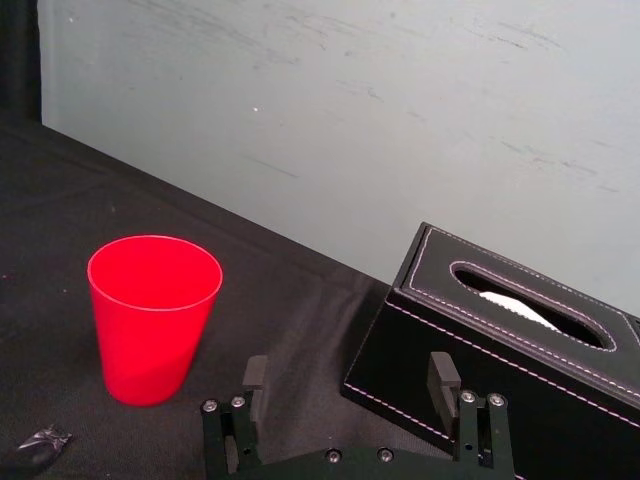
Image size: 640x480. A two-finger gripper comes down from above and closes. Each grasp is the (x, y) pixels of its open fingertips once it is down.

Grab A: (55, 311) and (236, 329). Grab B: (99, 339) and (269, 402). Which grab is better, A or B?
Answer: A

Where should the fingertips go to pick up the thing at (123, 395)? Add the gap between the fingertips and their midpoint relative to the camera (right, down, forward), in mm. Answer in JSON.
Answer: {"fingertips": [[63, 306], [232, 316]], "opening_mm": 85, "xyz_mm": [-93, 36, 214]}

